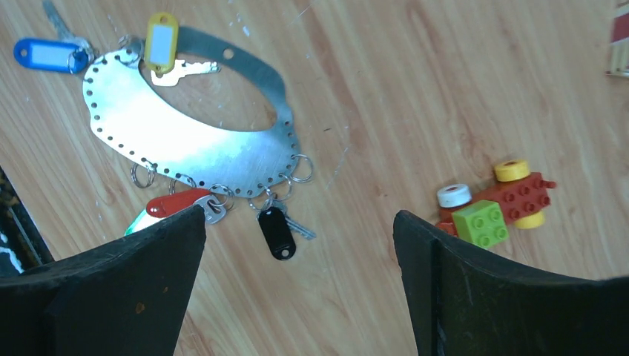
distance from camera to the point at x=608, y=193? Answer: ~330 mm
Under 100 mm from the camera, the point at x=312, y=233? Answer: no
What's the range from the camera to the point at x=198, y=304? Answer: ~265 mm
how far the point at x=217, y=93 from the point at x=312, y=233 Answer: ~143 mm
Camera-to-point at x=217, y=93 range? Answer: ~261 mm
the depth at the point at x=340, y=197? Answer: ~281 mm
